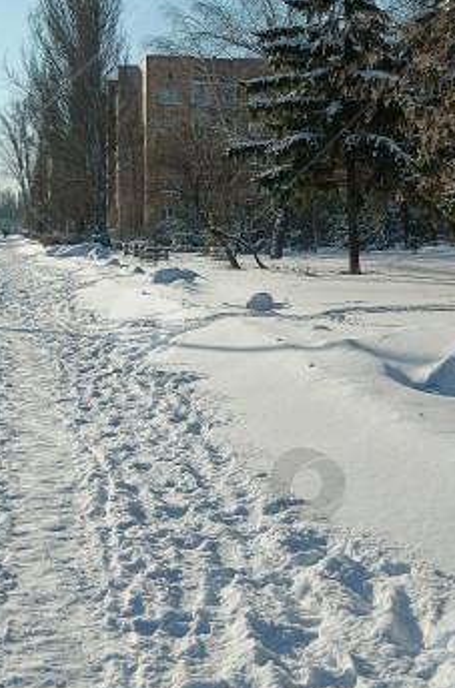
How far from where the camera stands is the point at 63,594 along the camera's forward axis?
466 cm

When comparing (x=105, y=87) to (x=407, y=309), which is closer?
(x=407, y=309)

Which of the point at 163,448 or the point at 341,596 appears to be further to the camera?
the point at 163,448

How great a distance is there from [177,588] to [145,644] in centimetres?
61

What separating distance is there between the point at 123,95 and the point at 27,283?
24784 mm

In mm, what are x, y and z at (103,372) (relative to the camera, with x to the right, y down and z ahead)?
(-1336, 283, 10894)

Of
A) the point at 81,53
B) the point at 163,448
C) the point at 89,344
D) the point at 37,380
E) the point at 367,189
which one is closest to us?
the point at 163,448

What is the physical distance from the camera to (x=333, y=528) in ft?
18.2

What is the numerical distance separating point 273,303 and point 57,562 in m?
11.9

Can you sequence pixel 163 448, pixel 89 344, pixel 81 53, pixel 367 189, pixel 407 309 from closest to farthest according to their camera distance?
pixel 163 448
pixel 89 344
pixel 407 309
pixel 367 189
pixel 81 53

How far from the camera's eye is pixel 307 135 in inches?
999

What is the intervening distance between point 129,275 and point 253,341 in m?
12.9

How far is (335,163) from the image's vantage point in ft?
85.3

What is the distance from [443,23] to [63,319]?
9461 millimetres

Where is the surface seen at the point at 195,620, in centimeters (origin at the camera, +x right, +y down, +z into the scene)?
(-13, 114, 435)

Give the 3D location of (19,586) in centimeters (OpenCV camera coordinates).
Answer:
(-94, 108, 474)

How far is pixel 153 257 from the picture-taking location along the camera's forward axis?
31531 millimetres

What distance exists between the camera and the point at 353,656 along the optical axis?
4.02 m

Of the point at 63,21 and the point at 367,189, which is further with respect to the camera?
the point at 63,21

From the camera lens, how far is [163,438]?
7781mm

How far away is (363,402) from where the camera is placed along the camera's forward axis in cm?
806

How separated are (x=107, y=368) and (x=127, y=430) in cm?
324

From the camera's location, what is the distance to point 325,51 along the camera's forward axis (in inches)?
983
